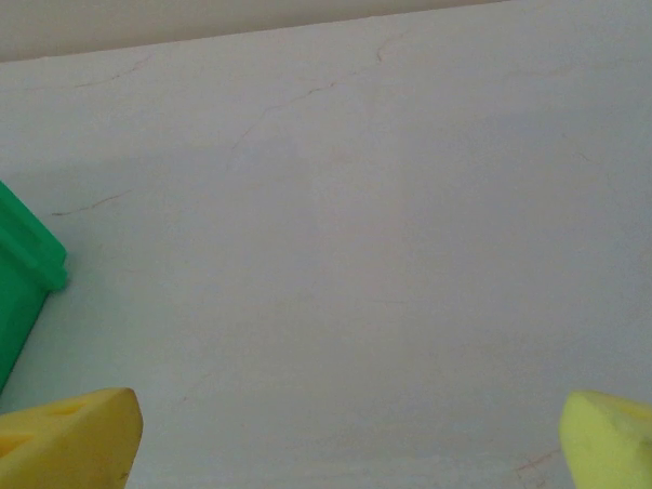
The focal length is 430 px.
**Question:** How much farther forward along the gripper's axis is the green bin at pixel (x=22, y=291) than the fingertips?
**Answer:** 10.0 cm.

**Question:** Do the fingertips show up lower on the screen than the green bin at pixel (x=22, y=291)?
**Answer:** Yes.

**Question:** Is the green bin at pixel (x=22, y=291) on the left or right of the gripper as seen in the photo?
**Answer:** Left.

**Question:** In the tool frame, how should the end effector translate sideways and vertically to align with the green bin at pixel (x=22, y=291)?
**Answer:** Left by 15.4 cm, down by 3.0 cm.

